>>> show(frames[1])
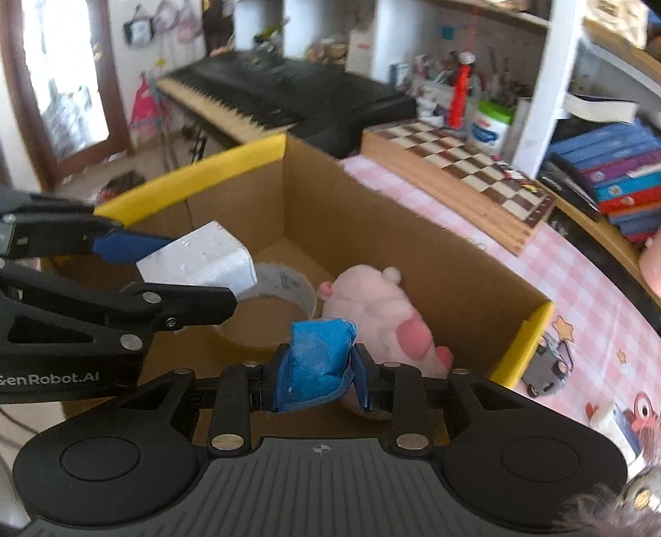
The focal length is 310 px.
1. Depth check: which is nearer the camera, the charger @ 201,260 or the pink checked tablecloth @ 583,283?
It looks like the charger is nearer.
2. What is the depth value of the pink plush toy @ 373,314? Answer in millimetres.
Its depth is about 173 mm.
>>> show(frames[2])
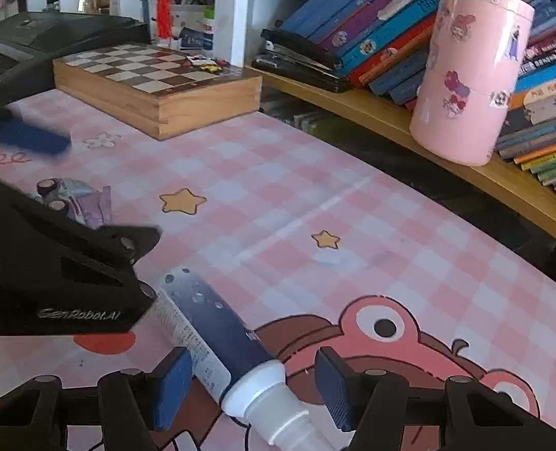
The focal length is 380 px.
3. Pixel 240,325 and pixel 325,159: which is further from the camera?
Pixel 325,159 is deeper.
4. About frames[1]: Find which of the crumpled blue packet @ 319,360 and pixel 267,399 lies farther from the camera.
Farther: the crumpled blue packet @ 319,360
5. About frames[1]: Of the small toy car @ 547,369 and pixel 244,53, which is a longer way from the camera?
That's pixel 244,53.
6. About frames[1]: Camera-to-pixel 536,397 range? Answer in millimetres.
Pixel 536,397 sits about 214 mm away.
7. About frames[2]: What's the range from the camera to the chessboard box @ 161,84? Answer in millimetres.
361 mm, roughly.
